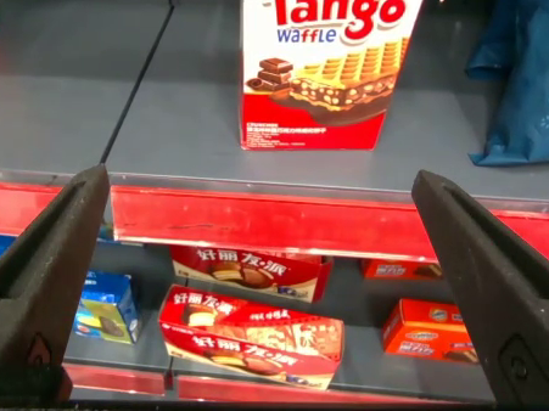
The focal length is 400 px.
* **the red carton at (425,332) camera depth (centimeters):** 53
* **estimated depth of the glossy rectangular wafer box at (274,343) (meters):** 0.51
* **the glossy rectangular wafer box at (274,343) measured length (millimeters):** 236
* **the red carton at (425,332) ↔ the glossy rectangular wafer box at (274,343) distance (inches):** 8
